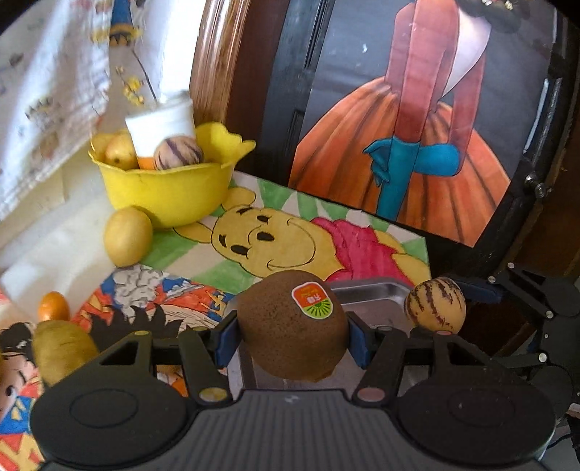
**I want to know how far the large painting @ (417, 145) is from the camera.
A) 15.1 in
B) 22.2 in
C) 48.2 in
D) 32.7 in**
B) 22.2 in

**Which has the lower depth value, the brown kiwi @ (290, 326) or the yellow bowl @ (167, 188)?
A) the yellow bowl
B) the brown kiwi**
B) the brown kiwi

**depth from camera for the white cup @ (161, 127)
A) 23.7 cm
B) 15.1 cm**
A) 23.7 cm

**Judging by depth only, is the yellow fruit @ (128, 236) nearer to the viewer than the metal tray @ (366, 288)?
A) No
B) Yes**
B) Yes

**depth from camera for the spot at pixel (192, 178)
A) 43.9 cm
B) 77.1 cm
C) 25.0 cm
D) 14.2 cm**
C) 25.0 cm

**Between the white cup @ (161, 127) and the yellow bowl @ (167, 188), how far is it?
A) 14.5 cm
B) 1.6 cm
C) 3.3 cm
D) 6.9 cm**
D) 6.9 cm

